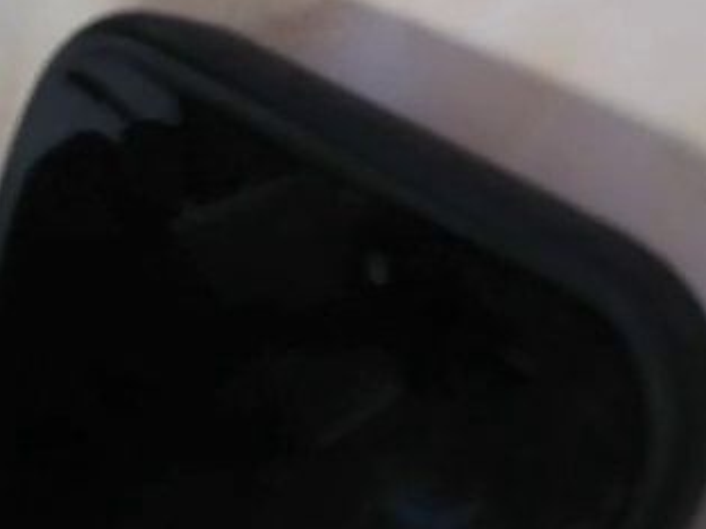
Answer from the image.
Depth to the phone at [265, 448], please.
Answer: Roughly 10.0 cm.
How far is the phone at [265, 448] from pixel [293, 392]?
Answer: Roughly 0.6 cm.
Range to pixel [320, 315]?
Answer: Roughly 9.6 cm.
